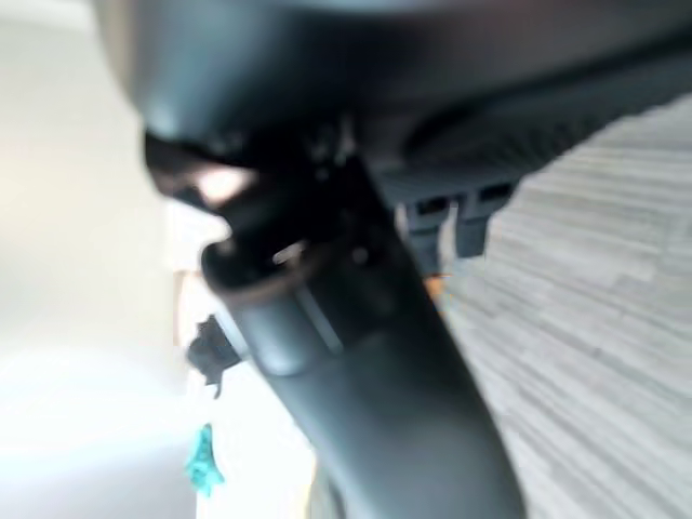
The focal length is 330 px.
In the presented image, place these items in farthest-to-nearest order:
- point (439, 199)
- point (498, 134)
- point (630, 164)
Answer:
point (630, 164) → point (439, 199) → point (498, 134)

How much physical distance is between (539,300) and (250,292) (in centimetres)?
85.3

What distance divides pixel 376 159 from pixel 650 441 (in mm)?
796

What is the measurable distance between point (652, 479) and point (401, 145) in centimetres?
81.8

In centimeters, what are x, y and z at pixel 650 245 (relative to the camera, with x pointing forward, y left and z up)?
(59.6, -56.0, 4.5)

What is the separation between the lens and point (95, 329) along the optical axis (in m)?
1.83

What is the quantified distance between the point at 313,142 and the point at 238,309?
3.8 cm

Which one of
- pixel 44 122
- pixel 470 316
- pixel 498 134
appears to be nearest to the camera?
pixel 498 134

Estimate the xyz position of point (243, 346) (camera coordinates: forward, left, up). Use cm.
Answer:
(7.5, 2.3, -1.8)

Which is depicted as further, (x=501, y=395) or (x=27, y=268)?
(x=27, y=268)

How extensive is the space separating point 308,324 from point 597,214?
0.82 m

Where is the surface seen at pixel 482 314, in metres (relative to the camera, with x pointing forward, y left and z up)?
(0.899, -0.379, -0.120)

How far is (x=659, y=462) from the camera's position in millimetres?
554

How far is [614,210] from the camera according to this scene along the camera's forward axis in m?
0.65

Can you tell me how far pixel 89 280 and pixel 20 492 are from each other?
3.760ft

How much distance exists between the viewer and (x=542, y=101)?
2.35 inches

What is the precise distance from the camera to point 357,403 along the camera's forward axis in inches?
2.84

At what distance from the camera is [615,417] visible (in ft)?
2.03

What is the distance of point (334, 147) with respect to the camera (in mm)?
68

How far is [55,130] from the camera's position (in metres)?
1.64

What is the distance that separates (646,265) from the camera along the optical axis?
1.964 ft

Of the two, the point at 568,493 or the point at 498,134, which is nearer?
the point at 498,134

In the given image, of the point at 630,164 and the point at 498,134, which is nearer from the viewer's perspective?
the point at 498,134
